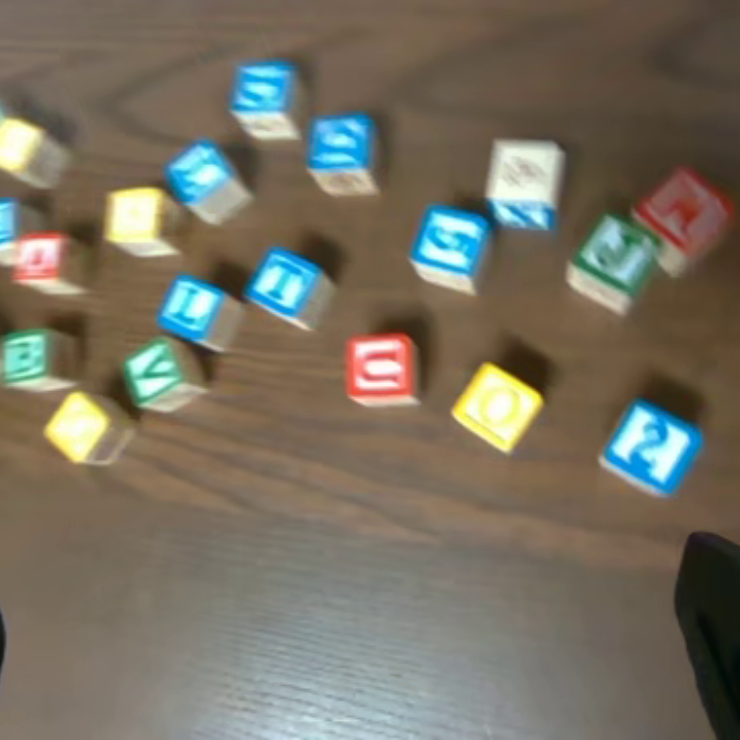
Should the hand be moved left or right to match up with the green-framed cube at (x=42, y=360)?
left

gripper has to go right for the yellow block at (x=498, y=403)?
yes

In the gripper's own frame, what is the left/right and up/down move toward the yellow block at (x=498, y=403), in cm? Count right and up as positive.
8.2, -7.0

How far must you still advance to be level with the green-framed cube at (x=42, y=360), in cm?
27.7

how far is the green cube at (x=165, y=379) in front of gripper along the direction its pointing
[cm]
24.9

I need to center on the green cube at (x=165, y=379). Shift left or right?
left

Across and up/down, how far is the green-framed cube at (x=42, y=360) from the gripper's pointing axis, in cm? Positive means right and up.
-15.9, -8.5

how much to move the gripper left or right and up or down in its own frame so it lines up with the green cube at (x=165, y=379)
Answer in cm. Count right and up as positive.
-8.2, -8.3

